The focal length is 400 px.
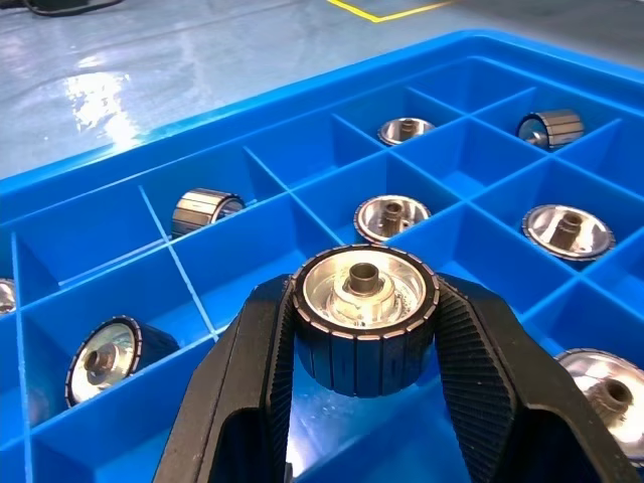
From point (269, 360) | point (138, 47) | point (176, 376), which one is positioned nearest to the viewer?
point (269, 360)

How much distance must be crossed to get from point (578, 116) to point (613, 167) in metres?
0.031

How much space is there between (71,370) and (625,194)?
22.0 cm

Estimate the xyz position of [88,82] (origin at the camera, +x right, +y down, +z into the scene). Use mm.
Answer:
(-246, -173, 432)

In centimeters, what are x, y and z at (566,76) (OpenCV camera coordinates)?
(13.0, -8.5, 20.5)

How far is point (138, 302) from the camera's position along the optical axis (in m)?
0.158

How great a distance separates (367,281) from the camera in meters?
0.086

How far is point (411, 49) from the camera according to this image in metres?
0.230

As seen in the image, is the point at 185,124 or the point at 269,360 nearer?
the point at 269,360

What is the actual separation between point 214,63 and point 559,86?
0.360 meters

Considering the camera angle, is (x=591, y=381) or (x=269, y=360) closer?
(x=269, y=360)

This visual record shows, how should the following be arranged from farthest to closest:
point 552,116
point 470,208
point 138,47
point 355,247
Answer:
point 138,47 > point 552,116 > point 470,208 > point 355,247

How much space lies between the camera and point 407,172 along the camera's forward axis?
0.188 m

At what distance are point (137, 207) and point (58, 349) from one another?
70mm

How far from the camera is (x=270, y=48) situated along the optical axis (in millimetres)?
468

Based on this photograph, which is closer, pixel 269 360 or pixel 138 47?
pixel 269 360

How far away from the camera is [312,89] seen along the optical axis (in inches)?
8.13

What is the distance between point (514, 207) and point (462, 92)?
0.103m

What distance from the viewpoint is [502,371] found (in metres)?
0.062

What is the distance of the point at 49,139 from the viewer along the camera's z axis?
339 millimetres

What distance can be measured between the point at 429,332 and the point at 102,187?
154 millimetres

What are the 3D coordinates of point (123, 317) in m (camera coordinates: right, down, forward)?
(-0.068, 0.027, 0.142)

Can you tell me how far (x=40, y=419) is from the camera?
0.115 metres
